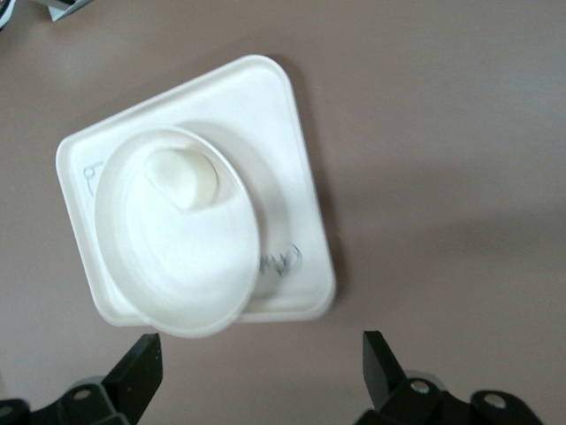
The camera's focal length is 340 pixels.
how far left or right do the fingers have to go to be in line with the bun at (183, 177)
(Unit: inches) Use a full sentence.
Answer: To line the gripper up with the bun at (183, 177), it needs to move 3.1 inches to the left.
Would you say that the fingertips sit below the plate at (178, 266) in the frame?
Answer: Yes.
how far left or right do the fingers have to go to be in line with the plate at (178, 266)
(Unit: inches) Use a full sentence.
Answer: To line the gripper up with the plate at (178, 266), it needs to move 4.0 inches to the left.
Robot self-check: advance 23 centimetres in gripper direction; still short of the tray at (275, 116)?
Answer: no
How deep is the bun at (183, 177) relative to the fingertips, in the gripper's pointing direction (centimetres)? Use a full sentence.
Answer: Moving straight along its axis, the tool tip reaches the level of the bun at (183, 177) after 15.2 centimetres.
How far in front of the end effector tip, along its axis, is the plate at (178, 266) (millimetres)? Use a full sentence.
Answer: Moving straight along its axis, the tool tip reaches the level of the plate at (178, 266) after 198 millimetres.
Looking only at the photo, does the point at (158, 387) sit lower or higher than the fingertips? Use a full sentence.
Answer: In the photo, the point at (158, 387) appears lower than the fingertips.
